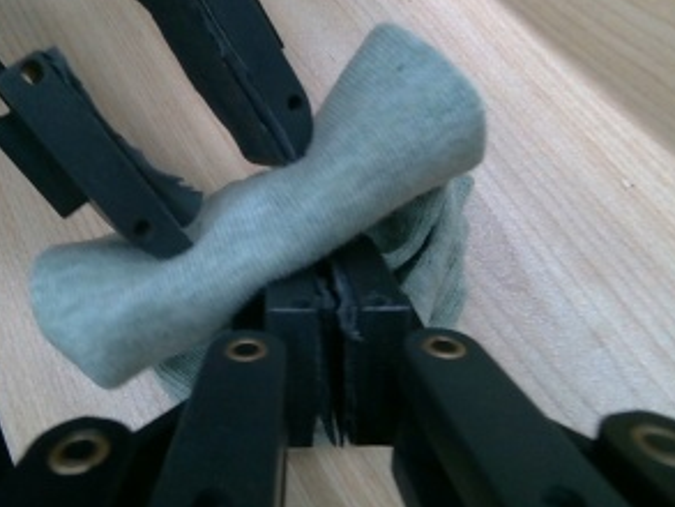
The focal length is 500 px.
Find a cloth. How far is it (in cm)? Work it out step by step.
Pixel: (125, 307)
Edges: (57, 345), (459, 74)
Size in the image = √((459 - 57)² + (345 - 74)²) = 485 px
Real size ≈ 7.0 cm
Depth = focal length · real size / size in the image = 500 · 7.0 / 485 = 7.2 cm
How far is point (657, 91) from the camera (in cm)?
13.2
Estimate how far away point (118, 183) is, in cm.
7.7
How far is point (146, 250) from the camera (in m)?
0.074
